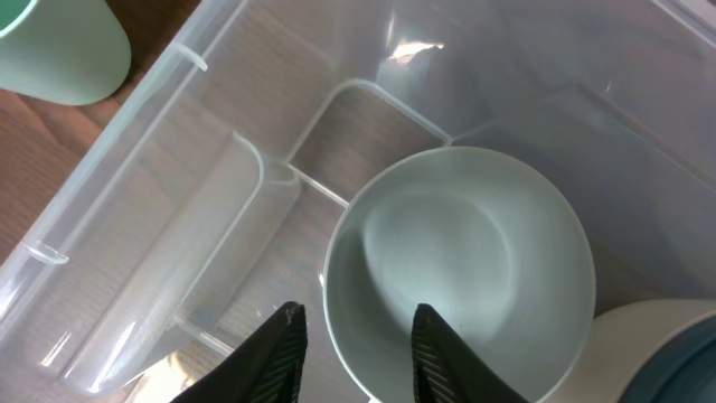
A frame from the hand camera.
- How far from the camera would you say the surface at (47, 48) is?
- 140 millimetres
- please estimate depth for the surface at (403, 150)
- 220 millimetres
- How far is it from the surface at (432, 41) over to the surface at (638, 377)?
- 200 millimetres
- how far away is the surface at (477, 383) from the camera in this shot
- 57 millimetres
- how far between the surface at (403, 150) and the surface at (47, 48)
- 171 millimetres
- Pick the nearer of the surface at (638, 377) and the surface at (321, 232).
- The surface at (638, 377)
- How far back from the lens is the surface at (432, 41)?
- 226 millimetres
